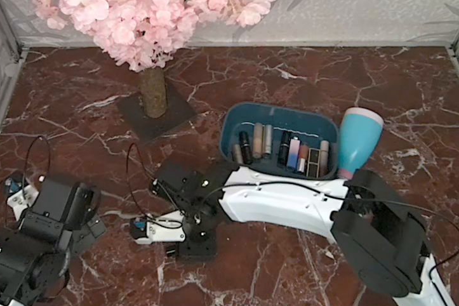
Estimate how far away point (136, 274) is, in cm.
86.2
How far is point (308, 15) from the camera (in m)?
1.214
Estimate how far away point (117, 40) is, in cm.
69.5
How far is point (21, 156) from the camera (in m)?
1.026
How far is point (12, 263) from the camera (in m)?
0.485
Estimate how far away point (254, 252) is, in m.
0.887
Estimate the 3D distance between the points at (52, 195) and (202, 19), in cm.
35.3
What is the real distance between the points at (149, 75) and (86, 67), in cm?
30.3
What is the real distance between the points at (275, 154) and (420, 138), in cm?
33.6
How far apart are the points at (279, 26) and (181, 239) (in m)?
0.643
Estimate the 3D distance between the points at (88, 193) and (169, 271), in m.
0.350
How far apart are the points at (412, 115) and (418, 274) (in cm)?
60.3
